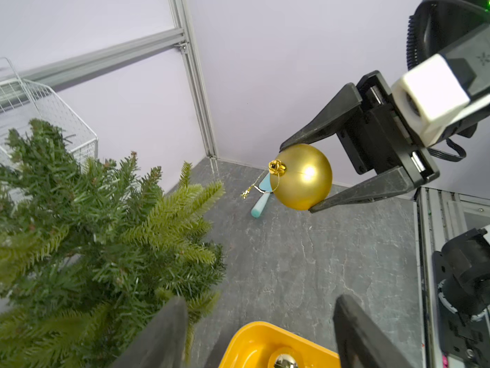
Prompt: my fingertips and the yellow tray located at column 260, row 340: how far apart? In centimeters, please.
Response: 36.0 centimeters

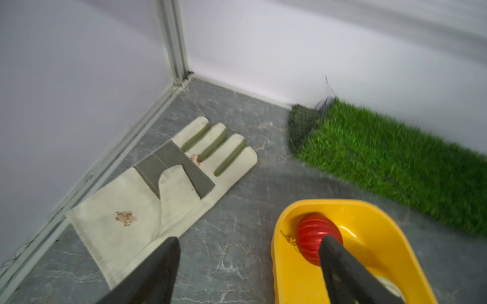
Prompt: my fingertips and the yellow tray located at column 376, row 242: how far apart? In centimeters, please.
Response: 24.1 centimeters

